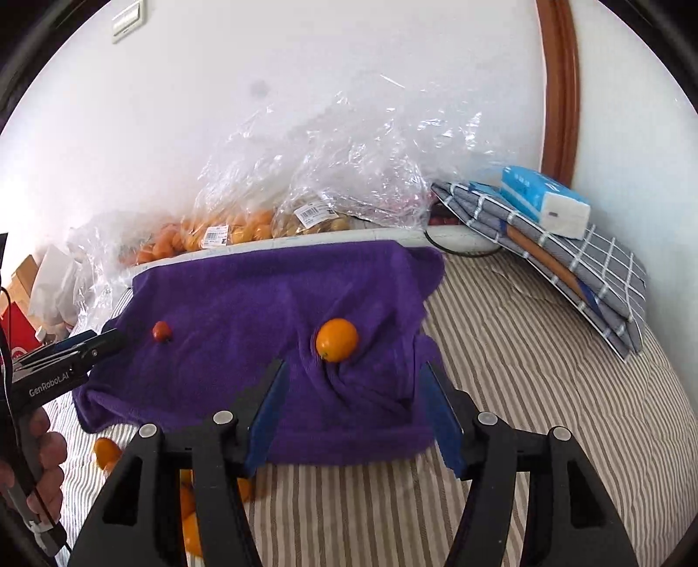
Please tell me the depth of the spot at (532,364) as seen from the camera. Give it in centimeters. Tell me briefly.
Close to 19.5cm.

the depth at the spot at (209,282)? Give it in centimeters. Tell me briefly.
The camera is 29.7cm from the spot at (209,282).

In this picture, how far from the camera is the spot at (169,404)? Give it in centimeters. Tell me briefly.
The depth is 18.8cm.

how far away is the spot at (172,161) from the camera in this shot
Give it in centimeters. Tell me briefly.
35.7cm.

